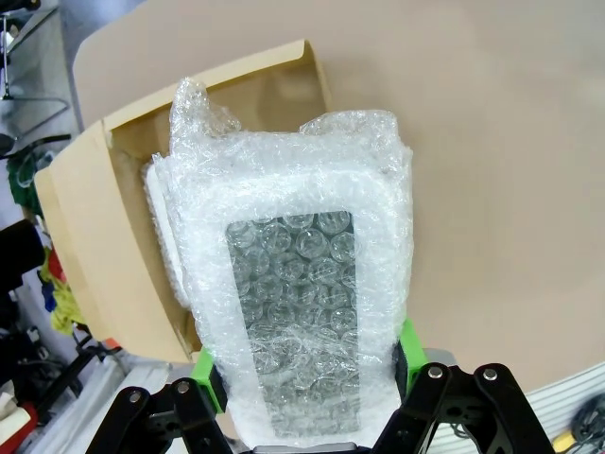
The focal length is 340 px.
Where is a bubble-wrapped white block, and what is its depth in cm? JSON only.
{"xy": [223, 175], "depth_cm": 9.9}
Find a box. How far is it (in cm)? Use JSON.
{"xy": [91, 194], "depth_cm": 28.0}
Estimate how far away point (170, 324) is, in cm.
29.4
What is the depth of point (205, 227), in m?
0.102
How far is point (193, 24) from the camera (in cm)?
29.1
